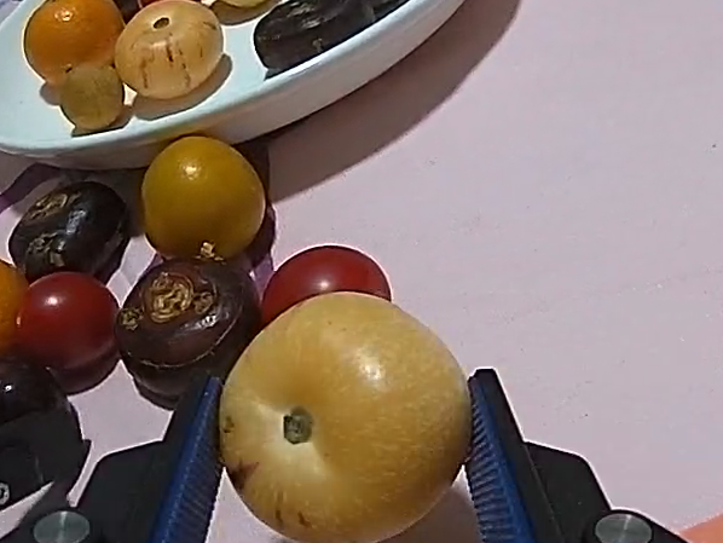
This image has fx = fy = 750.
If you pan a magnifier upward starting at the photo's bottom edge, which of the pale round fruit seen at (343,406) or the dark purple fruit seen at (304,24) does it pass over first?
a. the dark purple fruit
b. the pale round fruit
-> b
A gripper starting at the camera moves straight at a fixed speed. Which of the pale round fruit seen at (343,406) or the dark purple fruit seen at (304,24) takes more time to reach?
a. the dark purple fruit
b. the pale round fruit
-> a
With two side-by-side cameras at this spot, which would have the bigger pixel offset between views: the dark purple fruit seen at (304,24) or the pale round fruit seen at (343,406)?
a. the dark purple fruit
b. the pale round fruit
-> b
